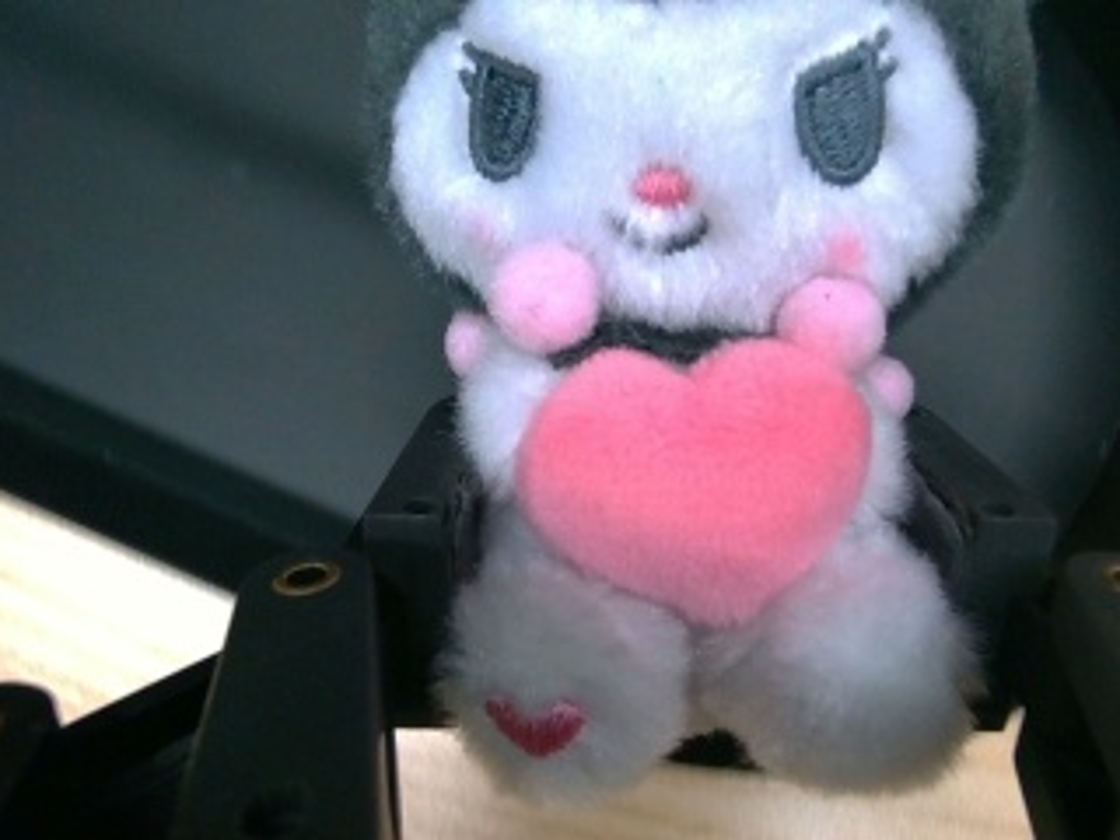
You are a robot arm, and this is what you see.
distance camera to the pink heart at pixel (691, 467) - 55mm
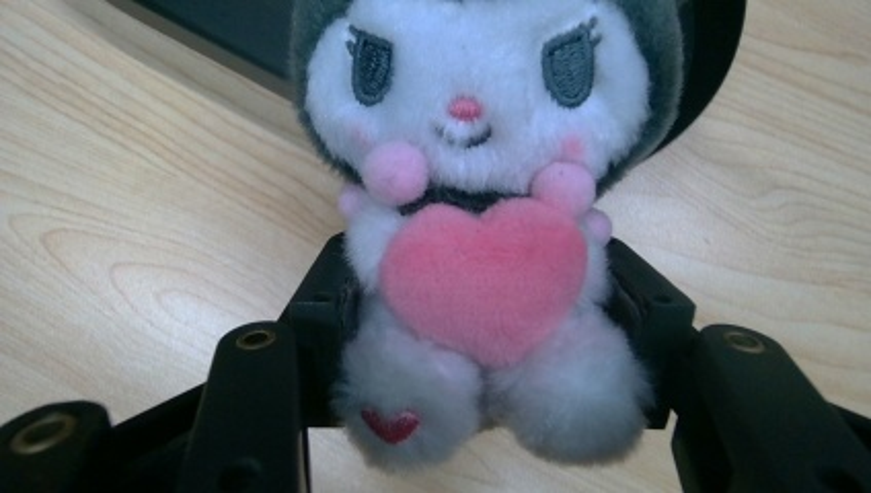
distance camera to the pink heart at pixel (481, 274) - 56mm
